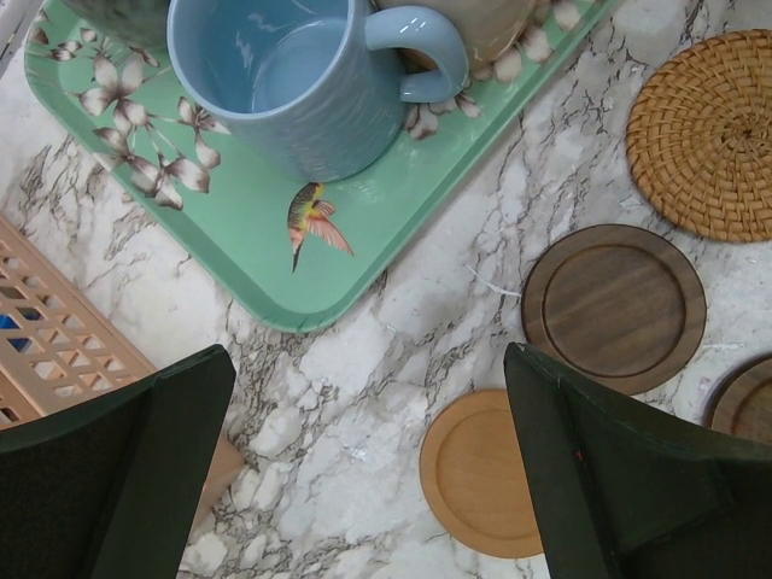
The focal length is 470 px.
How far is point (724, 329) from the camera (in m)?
0.237
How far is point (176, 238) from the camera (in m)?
0.292
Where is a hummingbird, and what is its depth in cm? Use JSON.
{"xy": [309, 214], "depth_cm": 28.8}
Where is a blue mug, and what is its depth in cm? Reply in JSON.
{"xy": [302, 79], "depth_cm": 29.1}
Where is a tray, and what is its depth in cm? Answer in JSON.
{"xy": [223, 204], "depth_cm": 30.2}
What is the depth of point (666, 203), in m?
0.241
